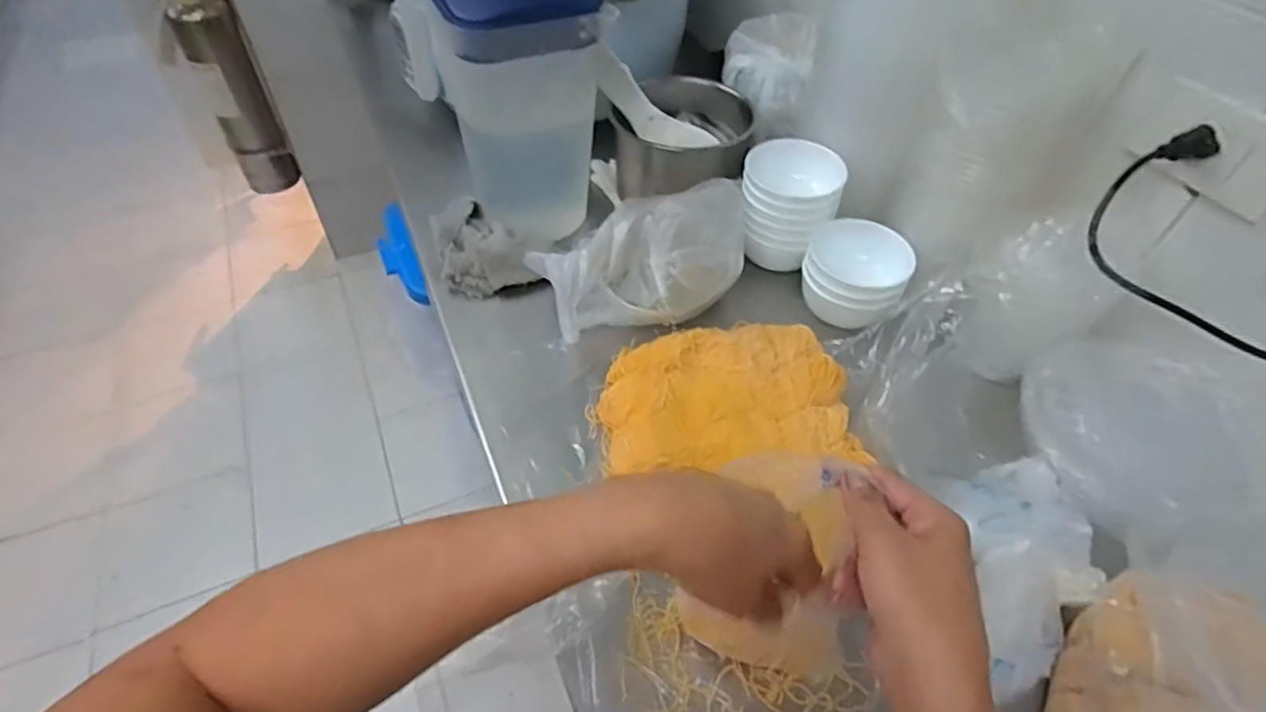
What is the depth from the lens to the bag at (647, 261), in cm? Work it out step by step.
Edges: (526, 264), (743, 211)
Physical size parallel to the image plane ≈ 22.9 cm
Apparent size = √((743 − 526)² + (264 − 211)²) = 223 px
Focal length ≈ 630 px
Depth = focal length × physical size / apparent size = 630 × 22.9 / 223 = 64.7 cm
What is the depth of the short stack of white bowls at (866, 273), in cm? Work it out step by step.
Edges: (801, 270), (915, 270)
Physical size parallel to the image plane ≈ 11.9 cm
Apparent size = 915 − 801 = 114 px
Depth = focal length × physical size / apparent size = 630 × 11.9 / 114 = 65.8 cm
